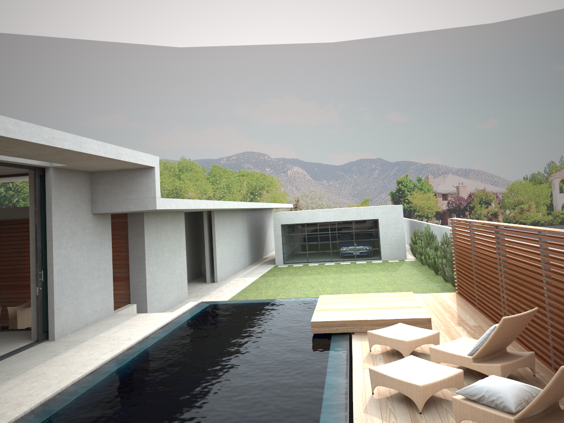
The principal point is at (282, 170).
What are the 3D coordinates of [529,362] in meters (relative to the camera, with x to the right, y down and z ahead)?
(2.93, 2.27, 5.76)

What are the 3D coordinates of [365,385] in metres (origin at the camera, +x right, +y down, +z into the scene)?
(1.01, 2.59, 5.86)

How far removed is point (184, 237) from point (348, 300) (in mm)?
7996

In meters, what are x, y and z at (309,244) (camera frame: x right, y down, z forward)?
(1.47, 3.90, 25.77)

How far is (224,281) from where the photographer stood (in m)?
20.5

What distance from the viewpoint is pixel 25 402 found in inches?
236

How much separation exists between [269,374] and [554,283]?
12.5 ft

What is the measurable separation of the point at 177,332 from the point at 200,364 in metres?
2.25

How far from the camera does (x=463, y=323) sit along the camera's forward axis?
27.9 feet

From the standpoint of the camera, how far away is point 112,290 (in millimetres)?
11362

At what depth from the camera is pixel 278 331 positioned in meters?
8.76

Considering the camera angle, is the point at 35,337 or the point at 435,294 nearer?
the point at 35,337

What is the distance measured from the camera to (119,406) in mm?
5707

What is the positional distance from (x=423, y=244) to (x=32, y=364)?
53.1ft

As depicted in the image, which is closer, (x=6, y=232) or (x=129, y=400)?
(x=129, y=400)

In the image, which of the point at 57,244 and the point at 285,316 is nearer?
the point at 57,244

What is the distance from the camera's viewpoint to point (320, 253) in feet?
84.2

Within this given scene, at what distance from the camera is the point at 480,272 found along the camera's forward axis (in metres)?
9.08

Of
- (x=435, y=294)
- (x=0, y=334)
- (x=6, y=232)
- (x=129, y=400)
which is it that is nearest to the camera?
(x=129, y=400)

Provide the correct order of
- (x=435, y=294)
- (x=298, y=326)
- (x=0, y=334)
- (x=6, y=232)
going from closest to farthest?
(x=298, y=326), (x=0, y=334), (x=435, y=294), (x=6, y=232)

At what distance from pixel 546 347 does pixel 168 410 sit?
4.76 metres

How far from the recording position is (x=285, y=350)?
756 centimetres

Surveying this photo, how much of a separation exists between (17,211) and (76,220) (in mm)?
1882
